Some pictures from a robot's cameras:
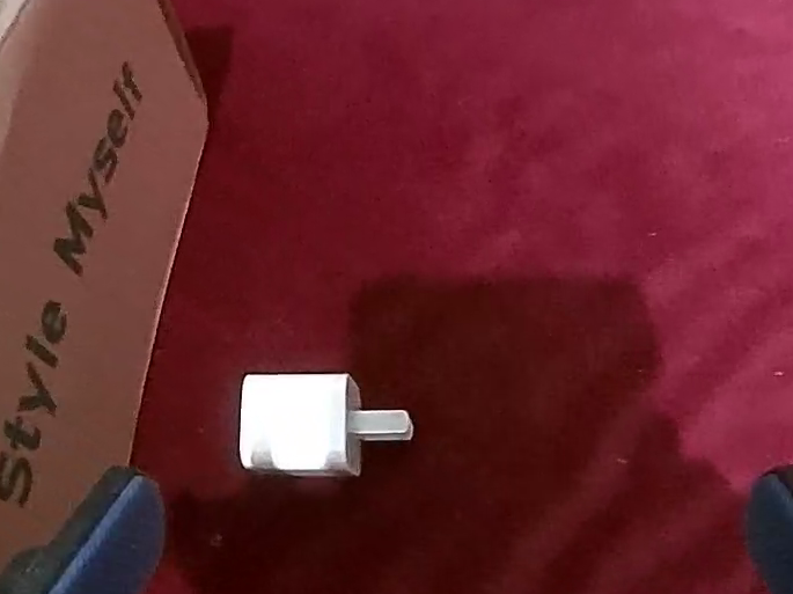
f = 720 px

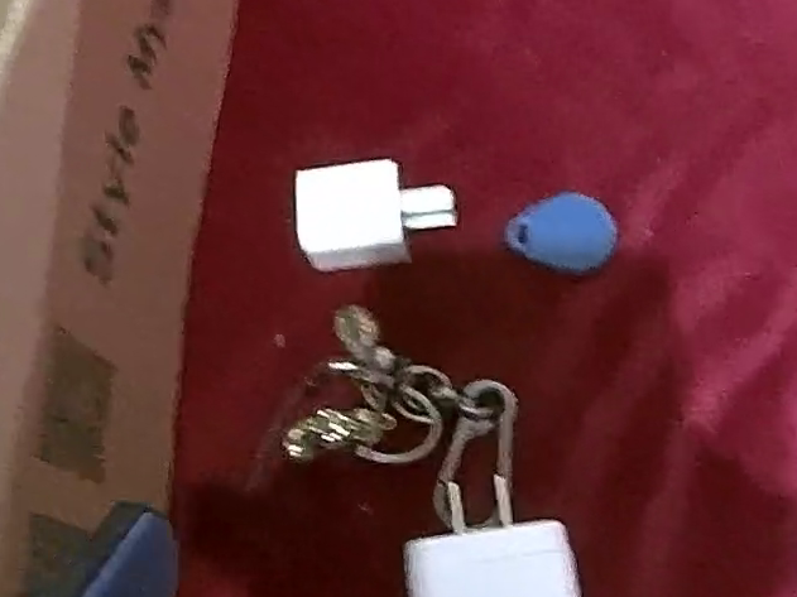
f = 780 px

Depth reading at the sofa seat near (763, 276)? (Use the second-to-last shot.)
22.4 cm
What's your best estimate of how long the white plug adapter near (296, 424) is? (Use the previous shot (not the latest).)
4.7 cm
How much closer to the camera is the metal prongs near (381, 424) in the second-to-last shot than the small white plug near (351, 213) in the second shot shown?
3.8 cm
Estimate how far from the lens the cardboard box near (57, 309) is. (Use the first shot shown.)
16.1 cm
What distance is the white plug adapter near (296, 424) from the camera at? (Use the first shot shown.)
18.1 cm
